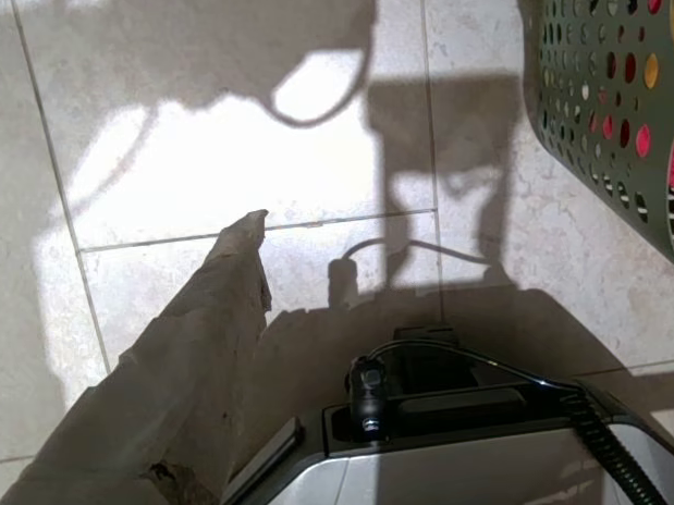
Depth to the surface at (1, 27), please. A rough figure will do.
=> 67 centimetres
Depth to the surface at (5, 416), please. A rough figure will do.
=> 76 centimetres
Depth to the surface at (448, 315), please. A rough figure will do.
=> 77 centimetres
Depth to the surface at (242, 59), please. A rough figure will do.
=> 69 centimetres
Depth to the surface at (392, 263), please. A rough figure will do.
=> 75 centimetres
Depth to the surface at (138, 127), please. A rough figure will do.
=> 70 centimetres
